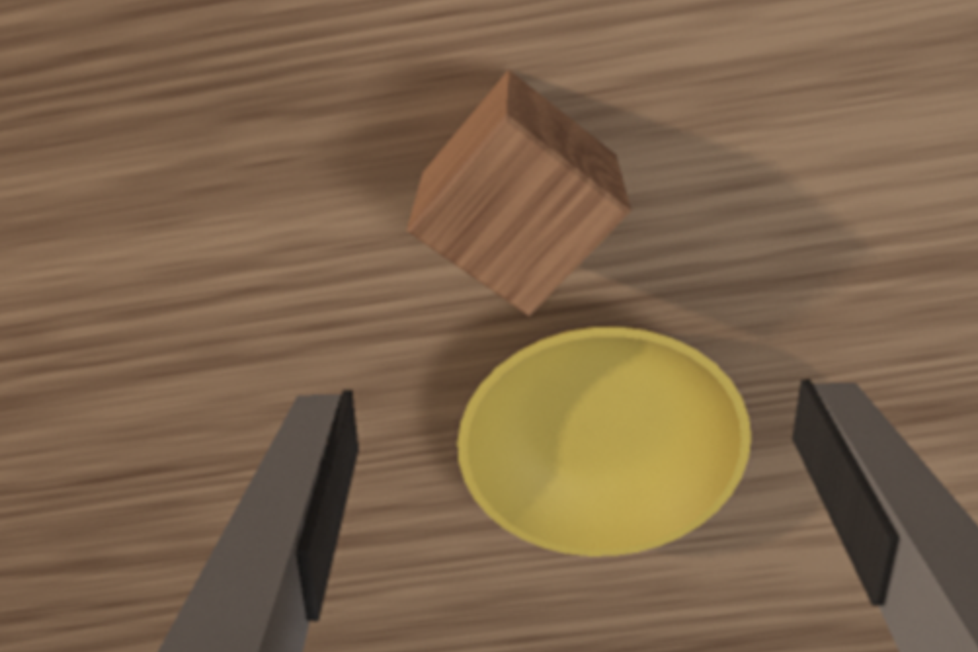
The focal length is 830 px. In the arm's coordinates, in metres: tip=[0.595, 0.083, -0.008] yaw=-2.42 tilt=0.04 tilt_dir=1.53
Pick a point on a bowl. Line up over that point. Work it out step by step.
Bowl: pixel (604, 442)
Going straight down, the gripper lands at: (557, 190)
Error right in the picture ≈ 0.020 m
Error up in the picture ≈ -0.112 m
Picture right, in the arm's axes = (cos(yaw), sin(yaw)) = (cos(-2.42), sin(-2.42)) = (-0.751, -0.661)
Picture up, in the arm's axes = (-sin(yaw), cos(yaw)) = (0.661, -0.751)
Move = error right * picture right + error up * picture up = 0.020 * (-0.751, -0.661) + (-0.112) * (0.661, -0.751) = (-0.089, 0.071) m
Target = tip + move = (0.595, 0.083) + (-0.089, 0.071) = (0.506, 0.154) m
Length of the move = sqrt((-0.089)^2 + 0.071^2) = 0.114 m
Lined up before the move (within 0.02 m)? 0.114 >= 0.02, so no
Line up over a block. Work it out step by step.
Block: pixel (520, 196)
Going straight down, the gripper lands at: (557, 190)
Error right in the picture ≈ -0.009 m
Error up in the picture ≈ -0.001 m
Picture right, in the arm's axes = (cos(yaw), sin(yaw)) = (cos(-2.42), sin(-2.42)) = (-0.751, -0.661)
Picture up, in the arm's axes = (-sin(yaw), cos(yaw)) = (0.661, -0.751)
Move = error right * picture right + error up * picture up = -0.009 * (-0.751, -0.661) + (-0.001) * (0.661, -0.751) = (0.006, 0.007) m
Target = tip + move = (0.595, 0.083) + (0.006, 0.007) = (0.601, 0.090) m
Length of the move = sqrt(0.006^2 + 0.007^2) = 0.009 m
Lined up before the move (within 0.02 m)? 0.009 < 0.02, so yes
